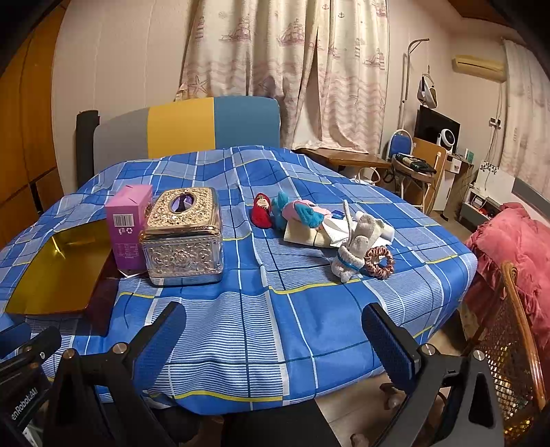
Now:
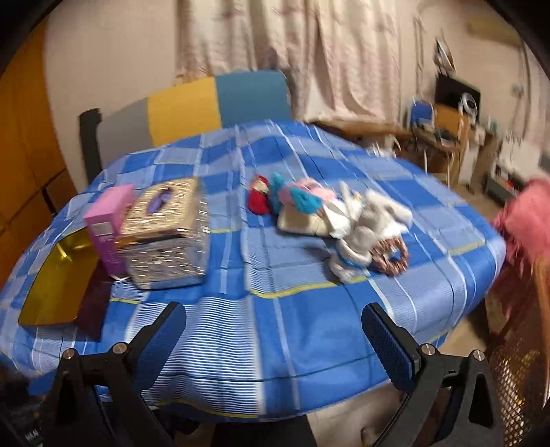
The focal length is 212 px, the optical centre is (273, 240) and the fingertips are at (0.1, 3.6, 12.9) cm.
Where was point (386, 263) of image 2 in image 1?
[375, 267]
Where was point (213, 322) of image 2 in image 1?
[235, 313]
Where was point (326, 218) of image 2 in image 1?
[324, 232]
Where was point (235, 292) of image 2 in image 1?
[252, 289]
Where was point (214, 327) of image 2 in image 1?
[236, 318]
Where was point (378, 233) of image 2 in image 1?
[371, 242]
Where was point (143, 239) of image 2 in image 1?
[170, 233]
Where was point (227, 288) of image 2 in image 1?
[243, 286]
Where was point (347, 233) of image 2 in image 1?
[346, 242]
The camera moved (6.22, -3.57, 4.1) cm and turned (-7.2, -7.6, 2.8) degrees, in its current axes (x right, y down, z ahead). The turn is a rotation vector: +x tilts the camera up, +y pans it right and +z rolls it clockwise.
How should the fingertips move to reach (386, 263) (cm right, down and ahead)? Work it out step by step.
In image 1: (375, 267)
Lens distortion: noticeable, but triangulation still works here
With the camera's turn undone = (375, 267) rotated by (7.2, 7.6, -2.8) degrees = (412, 235)
Parallax in y = 235 - 263 = -28 px
Pixels from centre = 235 - 240 = -5 px
Depth = (focal length * move down - pixels from centre * move ahead) / parallax = (212 * (-3.57) - (-5) * 4.1) / (-28) = (-756.84 - (-20.5)) / (-28) = -736.34 / (-28) = 26.3 cm
Right of the camera: about 15.7 cm
Down from the camera: about 3.2 cm
From the fingertips = (right, down, depth) - fingertips = (15.7, 3.2, 26.3) - (0.1, 3.6, 12.9) = (15.6, -0.4, 13.4) cm
Between the fingers? no
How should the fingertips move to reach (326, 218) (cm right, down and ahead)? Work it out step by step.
In image 1: (324, 232)
Lens distortion: small
With the camera's turn undone = (324, 232) rotated by (7.2, 7.6, -2.8) degrees = (355, 201)
Parallax in x = 355 - 326 = 29 px
Pixels from centre = 355 - 273 = 82 px
Depth = (focal length * move right - pixels from centre * move ahead) / parallax = (212 * 6.22 - 82 * 4.1) / 29 = (1318.64 - 336.2) / 29 = 982.44 / 29 = 33.9 cm
Right of the camera: about 8.8 cm
Down from the camera: about -3.6 cm
From the fingertips = (right, down, depth) - fingertips = (8.8, -3.6, 33.9) - (0.1, 3.6, 12.9) = (8.7, -7.2, 21.0) cm
Between the fingers? no
